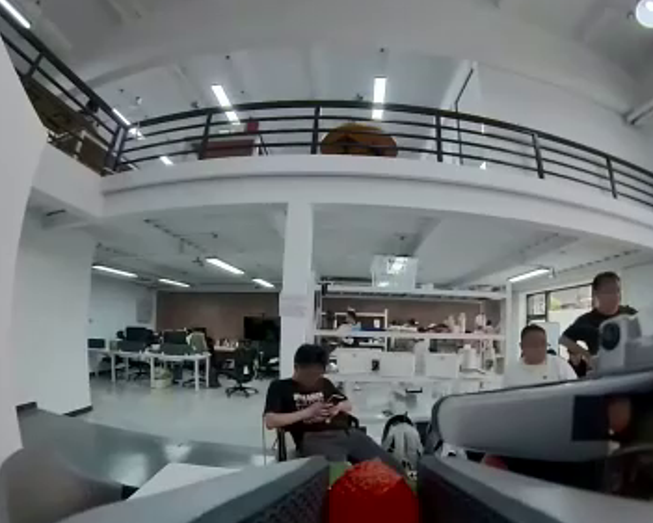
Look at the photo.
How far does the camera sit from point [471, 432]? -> Its depth is about 10.0 centimeters.
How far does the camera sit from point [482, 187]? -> Its depth is about 259.3 centimeters.
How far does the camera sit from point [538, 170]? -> Its depth is about 284.4 centimeters.
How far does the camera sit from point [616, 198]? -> Its depth is about 269.5 centimeters.
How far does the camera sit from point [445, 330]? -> Its depth is about 247.2 centimeters.
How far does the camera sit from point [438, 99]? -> Its depth is about 519.5 centimeters.
